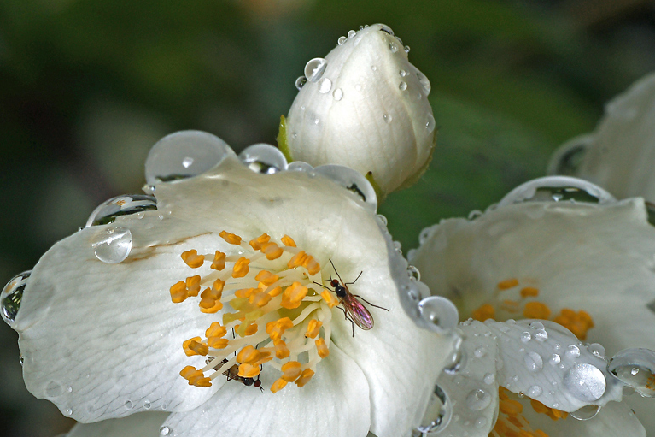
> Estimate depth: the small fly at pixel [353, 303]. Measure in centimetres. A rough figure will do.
7 centimetres.
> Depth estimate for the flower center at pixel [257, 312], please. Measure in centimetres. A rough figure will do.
8 centimetres.
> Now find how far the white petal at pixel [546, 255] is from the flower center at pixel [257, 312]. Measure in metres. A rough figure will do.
0.02 metres.
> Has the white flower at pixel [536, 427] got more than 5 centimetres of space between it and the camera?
Yep.
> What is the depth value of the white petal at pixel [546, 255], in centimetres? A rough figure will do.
8 centimetres.
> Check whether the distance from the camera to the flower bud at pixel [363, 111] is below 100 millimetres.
Yep.
